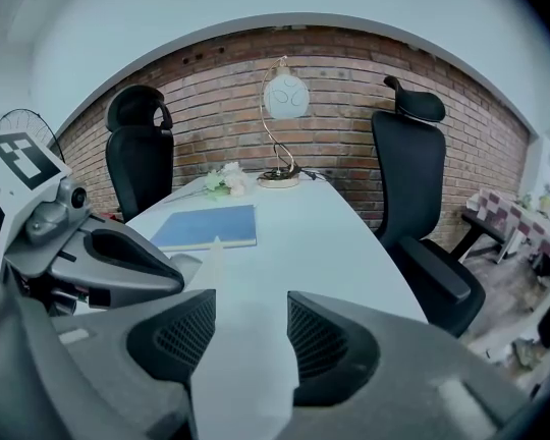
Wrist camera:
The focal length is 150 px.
4.6 cm: is pixel (116, 237) farther than that from the camera? Return a boolean.
Answer:
True
I want to know how far pixel (264, 325) is from the camera. (in cm) A rough figure will do.
Answer:
I'd estimate 14 cm.
distance camera pixel (275, 228)
(in cm) A rough figure will do.
Answer:
Its depth is about 29 cm.
the depth at pixel (313, 132) (cm)? A rough figure will do.
Answer:
65 cm.
Depth of pixel (222, 77) from the viewer (cm)? A rough figure will do.
Answer:
It's 53 cm away.
What's the camera depth reading for pixel (144, 144) (cm)? A rough figure will do.
Answer:
Estimated at 34 cm.
Is pixel (323, 184) less than 100 cm away from where the picture was taken? Return a boolean.
Answer:
True
distance from pixel (144, 144) to pixel (323, 184) (cm)? A rough figure will do.
Answer:
Roughly 59 cm.
